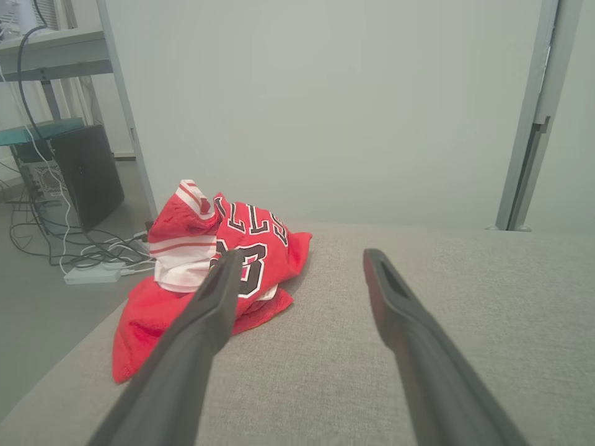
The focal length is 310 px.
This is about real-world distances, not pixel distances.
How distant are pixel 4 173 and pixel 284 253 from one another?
2483 mm

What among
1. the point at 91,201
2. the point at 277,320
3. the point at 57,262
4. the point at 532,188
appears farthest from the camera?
the point at 91,201

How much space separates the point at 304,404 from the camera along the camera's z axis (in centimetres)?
22.8

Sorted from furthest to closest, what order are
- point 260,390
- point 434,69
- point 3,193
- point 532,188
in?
point 3,193, point 532,188, point 434,69, point 260,390

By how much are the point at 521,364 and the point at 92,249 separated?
1.491 m

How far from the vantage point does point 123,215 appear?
5.669 ft

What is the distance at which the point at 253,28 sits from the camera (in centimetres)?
68.8

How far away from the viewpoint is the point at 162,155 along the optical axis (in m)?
0.872

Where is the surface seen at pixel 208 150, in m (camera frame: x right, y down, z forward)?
(-0.235, -0.193, 0.838)

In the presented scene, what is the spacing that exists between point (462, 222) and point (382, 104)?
361 millimetres

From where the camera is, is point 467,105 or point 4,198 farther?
point 4,198

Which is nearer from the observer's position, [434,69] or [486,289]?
[486,289]

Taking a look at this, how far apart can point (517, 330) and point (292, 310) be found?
202 millimetres

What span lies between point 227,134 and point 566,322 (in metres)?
0.758

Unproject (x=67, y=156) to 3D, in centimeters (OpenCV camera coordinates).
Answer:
(-100.3, -29.1, 136.6)

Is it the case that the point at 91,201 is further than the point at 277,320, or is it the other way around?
the point at 91,201

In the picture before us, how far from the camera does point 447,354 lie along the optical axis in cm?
6.1

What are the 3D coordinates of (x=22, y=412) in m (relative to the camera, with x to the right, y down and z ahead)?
(-0.233, 0.160, 0.261)

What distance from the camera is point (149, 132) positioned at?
0.849 m

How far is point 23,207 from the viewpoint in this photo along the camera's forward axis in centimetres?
194.8

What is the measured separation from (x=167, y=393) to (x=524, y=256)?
0.442 m

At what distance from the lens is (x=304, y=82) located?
0.717m

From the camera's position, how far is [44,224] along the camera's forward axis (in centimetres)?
142.9
